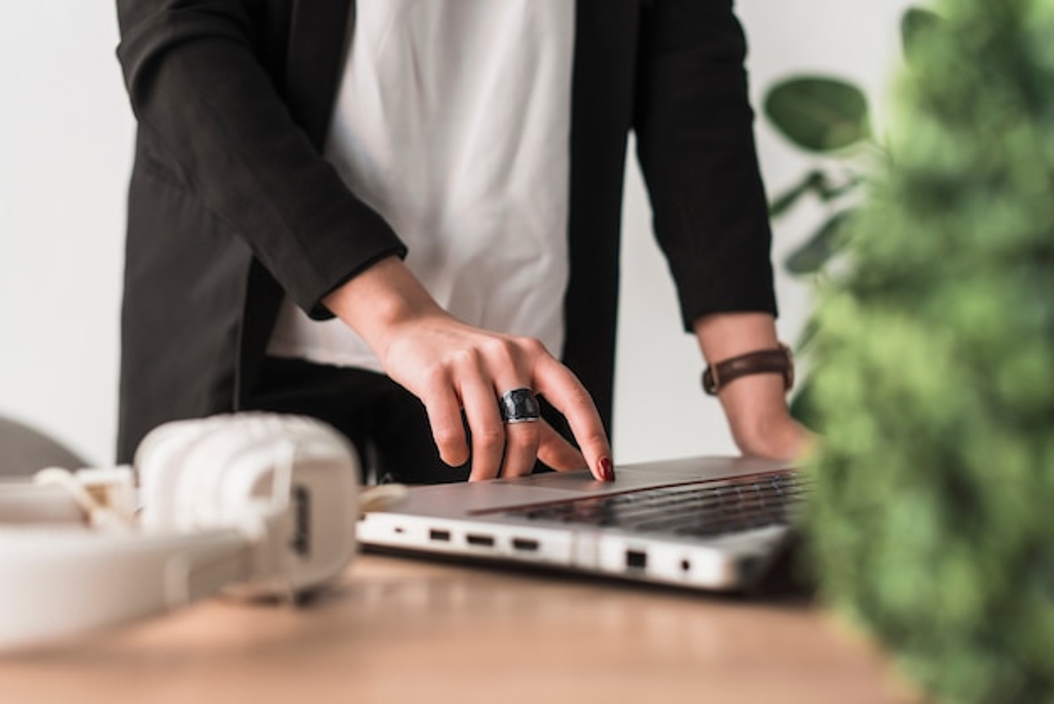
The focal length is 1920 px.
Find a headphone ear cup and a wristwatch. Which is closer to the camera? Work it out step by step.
Headphone ear cup: at (260, 492), depth ≈ 71.0 cm
Wristwatch: at (750, 368), depth ≈ 141.5 cm
Comparison: 71.0 < 141.5
Answer: headphone ear cup
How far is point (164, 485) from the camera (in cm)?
72.7
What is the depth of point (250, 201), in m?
1.197
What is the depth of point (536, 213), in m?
1.415
